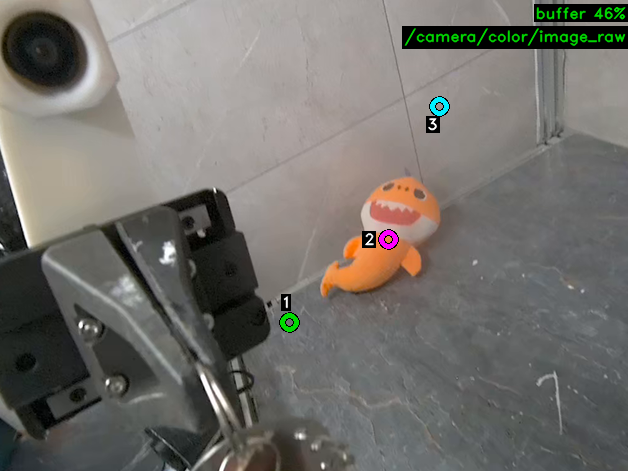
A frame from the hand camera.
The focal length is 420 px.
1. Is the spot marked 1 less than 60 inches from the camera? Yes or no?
Yes.
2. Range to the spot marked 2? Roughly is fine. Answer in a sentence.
The spot marked 2 is at a depth of 26 inches.
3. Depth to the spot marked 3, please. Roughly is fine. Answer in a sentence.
The photo places the spot marked 3 at a depth of 31 inches.
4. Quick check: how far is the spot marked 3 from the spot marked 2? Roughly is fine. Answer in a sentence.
The real-world distance between the spot marked 3 and the spot marked 2 is approximately 11 inches.
